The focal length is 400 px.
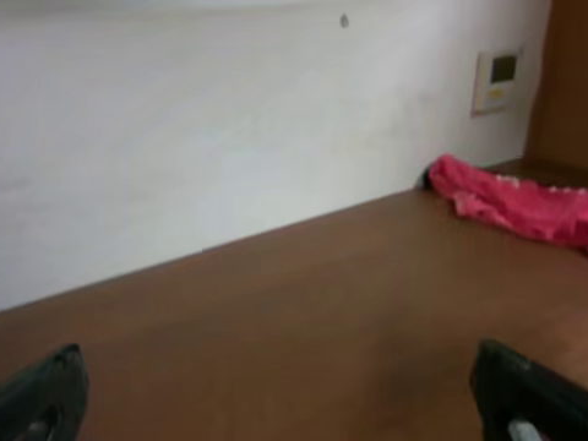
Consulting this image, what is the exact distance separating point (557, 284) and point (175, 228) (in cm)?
54.5

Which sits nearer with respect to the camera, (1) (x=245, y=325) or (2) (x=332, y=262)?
(1) (x=245, y=325)

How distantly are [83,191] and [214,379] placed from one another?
322mm

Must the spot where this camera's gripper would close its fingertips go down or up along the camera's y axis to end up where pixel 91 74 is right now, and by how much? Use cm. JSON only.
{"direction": "up", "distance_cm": 22.1}

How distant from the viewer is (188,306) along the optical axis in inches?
20.52

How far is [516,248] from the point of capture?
61.1 centimetres

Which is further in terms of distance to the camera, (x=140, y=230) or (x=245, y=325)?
(x=140, y=230)

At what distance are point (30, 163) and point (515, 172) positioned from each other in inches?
36.97

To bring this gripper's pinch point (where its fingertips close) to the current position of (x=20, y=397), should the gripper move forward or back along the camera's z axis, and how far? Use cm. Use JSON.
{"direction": "back", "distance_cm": 2.5}

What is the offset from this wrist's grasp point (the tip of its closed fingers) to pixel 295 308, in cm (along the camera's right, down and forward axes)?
(0.6, 7.8, 41.2)

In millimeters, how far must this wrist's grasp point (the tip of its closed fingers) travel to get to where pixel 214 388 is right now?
338

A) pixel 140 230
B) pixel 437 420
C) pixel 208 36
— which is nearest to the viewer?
pixel 437 420

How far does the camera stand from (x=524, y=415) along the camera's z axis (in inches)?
3.05

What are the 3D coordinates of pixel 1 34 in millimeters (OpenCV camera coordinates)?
(-335, -213, 441)

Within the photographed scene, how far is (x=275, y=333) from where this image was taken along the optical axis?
1.528 feet

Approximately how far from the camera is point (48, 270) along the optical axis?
553 mm

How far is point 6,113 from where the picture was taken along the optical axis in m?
0.468

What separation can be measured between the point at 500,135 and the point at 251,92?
0.643 metres

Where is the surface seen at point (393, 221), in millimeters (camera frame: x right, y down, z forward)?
(179, 1, 722)

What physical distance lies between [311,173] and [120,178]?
32.2 cm

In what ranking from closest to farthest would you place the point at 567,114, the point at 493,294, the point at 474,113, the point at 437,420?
the point at 437,420, the point at 493,294, the point at 474,113, the point at 567,114

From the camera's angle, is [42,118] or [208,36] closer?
[42,118]

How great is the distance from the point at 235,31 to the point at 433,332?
47.9 centimetres

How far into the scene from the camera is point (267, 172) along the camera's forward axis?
673mm

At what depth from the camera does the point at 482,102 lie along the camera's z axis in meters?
0.868

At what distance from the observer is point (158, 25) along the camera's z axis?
0.516 m

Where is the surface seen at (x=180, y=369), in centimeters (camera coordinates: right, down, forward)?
(-12.2, 16.0, 42.2)
